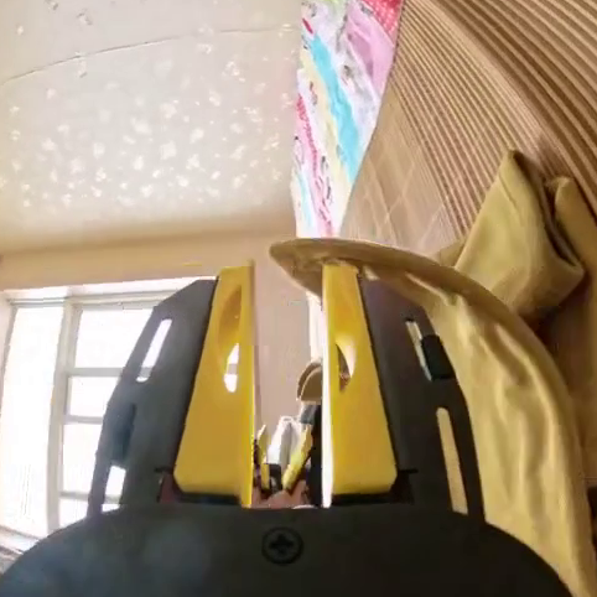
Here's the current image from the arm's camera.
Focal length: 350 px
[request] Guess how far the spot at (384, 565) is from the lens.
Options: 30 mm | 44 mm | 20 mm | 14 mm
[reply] 44 mm
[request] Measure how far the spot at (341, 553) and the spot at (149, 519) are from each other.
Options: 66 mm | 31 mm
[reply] 31 mm
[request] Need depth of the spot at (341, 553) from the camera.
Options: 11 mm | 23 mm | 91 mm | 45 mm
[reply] 45 mm
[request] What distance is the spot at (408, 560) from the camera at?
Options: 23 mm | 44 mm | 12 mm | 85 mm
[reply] 44 mm
